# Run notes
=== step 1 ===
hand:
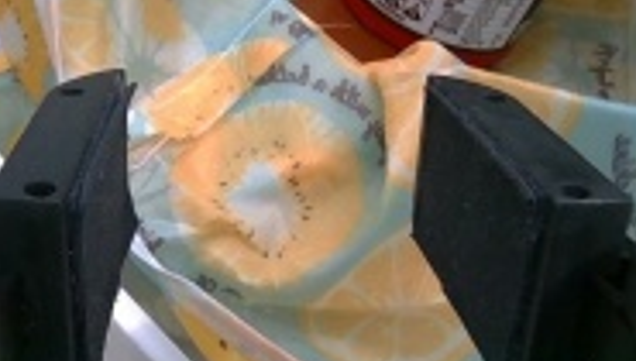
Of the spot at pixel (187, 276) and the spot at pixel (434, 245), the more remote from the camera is the spot at pixel (187, 276).
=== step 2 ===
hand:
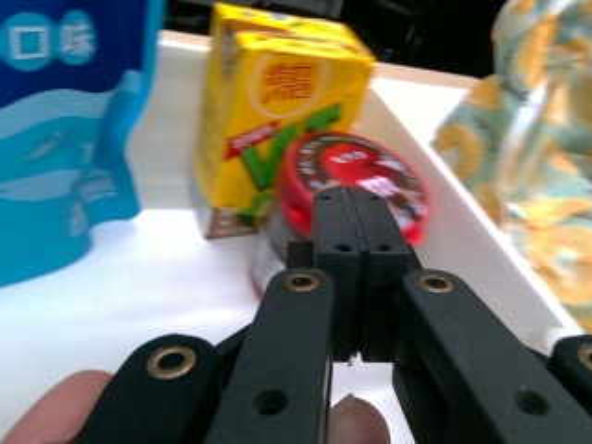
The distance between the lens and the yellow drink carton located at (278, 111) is 17.6 centimeters.
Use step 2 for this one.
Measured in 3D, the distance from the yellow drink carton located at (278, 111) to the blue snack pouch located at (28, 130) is 9.1 centimeters.
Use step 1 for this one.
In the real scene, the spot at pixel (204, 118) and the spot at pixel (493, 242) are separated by 9.8 centimeters, point to point.
